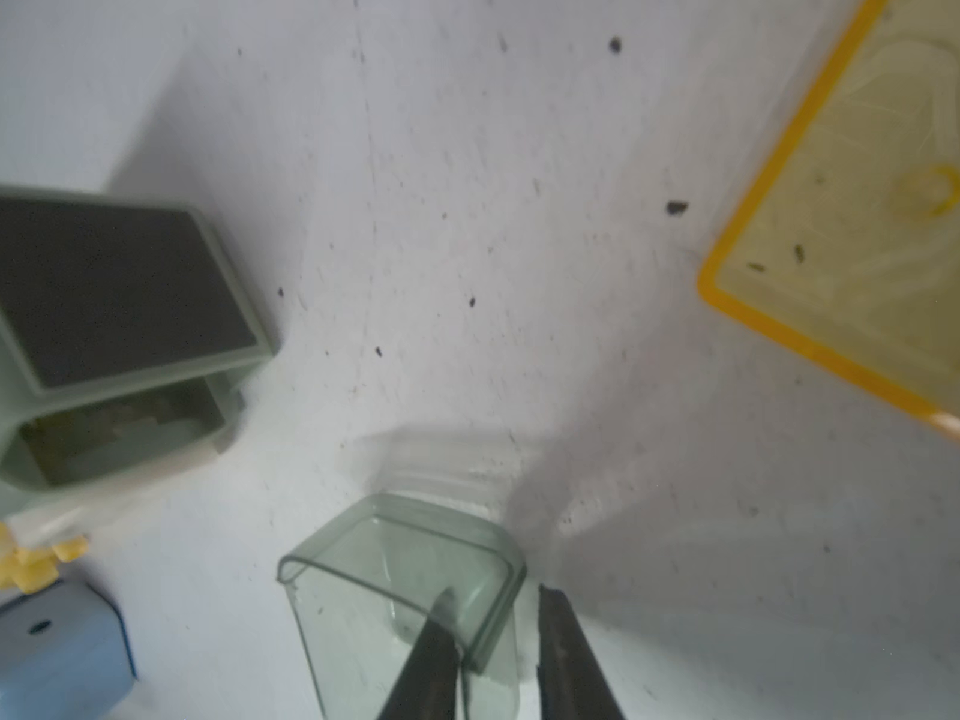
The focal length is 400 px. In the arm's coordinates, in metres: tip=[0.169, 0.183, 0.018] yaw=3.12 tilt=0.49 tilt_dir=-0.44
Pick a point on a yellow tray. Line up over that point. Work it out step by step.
Yellow tray: at (883, 206)
Spot straight below the gripper: (490, 603)
Gap right in the picture ≈ 0.055 m
Gap up in the picture ≈ 0.080 m
Picture right, in the arm's axes = (cos(yaw), sin(yaw)) = (cos(3.12), sin(3.12)) = (-1.000, 0.022)
Picture up, in the arm's axes = (-sin(yaw), cos(yaw)) = (-0.022, -1.000)
Move = gap right · picture right + gap up · picture up = 0.055 · (-1.000, 0.022) + 0.080 · (-0.022, -1.000) = (-0.057, -0.079) m
Goal = tip + move = (0.169, 0.183) + (-0.057, -0.079) = (0.112, 0.104) m
Length of the move = √((-0.057)² + (-0.079)²) = 0.097 m
Lined up to begin with (within 0.02 m)? 0.097 ≥ 0.02, so no
